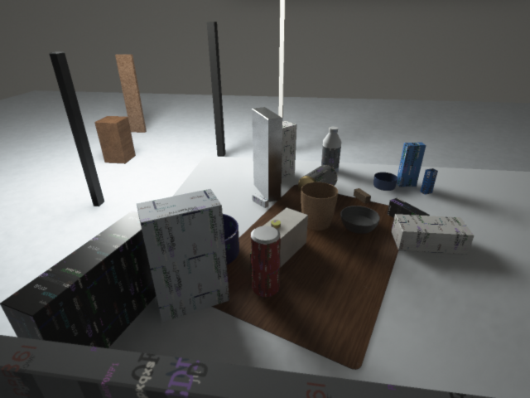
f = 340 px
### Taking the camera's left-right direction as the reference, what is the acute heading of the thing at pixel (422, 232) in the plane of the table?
6 deg

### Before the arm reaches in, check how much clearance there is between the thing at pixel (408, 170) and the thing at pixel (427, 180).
0.03m

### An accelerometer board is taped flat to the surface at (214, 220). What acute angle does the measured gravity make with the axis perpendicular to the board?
90 deg

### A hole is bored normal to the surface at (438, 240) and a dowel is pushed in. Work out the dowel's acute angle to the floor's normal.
90 deg

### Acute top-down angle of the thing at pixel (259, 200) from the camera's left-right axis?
48 deg

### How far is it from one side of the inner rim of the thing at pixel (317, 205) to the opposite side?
0.09m

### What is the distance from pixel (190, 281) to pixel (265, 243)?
0.14m

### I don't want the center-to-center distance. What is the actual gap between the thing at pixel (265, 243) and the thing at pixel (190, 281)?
0.05m

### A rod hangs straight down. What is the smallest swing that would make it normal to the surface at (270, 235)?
1 deg

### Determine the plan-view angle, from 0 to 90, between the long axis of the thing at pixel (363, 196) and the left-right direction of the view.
66 deg

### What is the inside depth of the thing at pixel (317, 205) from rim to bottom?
0.09m

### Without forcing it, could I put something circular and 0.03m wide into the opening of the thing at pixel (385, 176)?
yes

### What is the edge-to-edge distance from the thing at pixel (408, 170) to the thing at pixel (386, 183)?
0.01m

